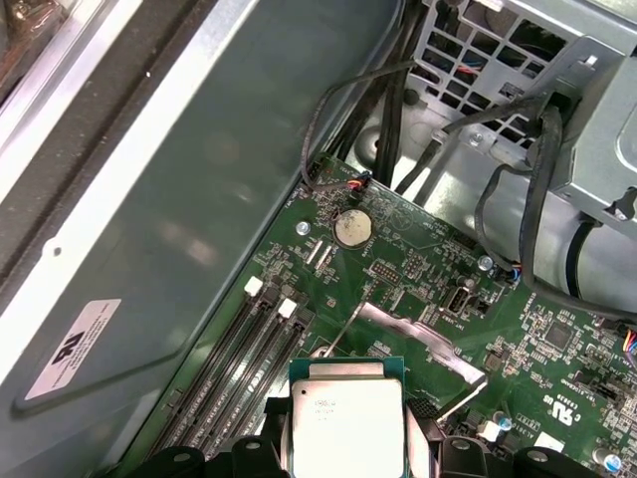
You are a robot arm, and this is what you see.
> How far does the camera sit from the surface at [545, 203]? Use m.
0.228m
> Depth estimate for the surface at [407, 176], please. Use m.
0.236m
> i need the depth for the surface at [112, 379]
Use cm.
14.3cm
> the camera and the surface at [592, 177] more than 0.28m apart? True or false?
False
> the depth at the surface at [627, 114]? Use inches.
5.4in
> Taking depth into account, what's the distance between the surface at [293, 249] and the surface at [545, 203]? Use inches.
5.9in
